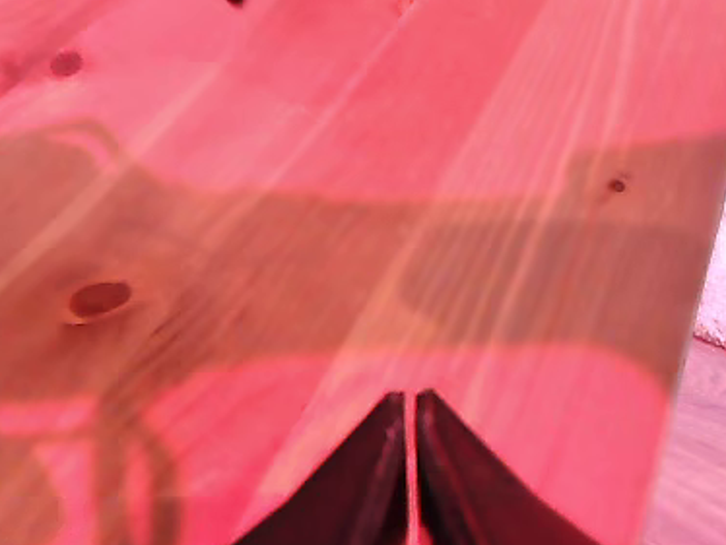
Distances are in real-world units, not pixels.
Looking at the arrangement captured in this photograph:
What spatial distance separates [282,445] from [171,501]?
2.9 centimetres

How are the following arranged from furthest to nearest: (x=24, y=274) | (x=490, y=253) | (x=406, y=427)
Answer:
(x=490, y=253) > (x=24, y=274) > (x=406, y=427)

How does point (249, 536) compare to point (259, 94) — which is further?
point (259, 94)

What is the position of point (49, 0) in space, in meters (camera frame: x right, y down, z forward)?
(-0.115, -0.099, 0.320)

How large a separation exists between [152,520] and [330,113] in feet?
0.49

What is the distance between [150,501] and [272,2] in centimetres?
20.2

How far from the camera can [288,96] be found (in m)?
0.30

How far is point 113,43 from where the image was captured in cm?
30.8

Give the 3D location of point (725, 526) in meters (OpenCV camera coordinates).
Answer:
(0.376, 0.263, 0.922)

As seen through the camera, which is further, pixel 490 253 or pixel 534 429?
pixel 490 253

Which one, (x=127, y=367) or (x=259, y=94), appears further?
(x=259, y=94)

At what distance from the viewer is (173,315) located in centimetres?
23.8

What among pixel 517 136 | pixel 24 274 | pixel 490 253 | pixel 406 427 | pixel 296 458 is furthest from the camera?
pixel 517 136

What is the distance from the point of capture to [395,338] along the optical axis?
240 mm

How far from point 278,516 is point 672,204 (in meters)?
0.23

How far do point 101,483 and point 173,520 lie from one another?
0.02 m

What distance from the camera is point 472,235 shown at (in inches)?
10.51

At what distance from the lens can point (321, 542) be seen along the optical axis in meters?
0.09

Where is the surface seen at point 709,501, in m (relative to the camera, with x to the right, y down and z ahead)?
(0.366, 0.241, 0.939)

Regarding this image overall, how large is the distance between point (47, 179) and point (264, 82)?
8.1 centimetres

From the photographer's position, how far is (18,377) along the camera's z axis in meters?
0.22

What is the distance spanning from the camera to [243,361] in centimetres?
23.1

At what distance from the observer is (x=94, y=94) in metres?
0.29
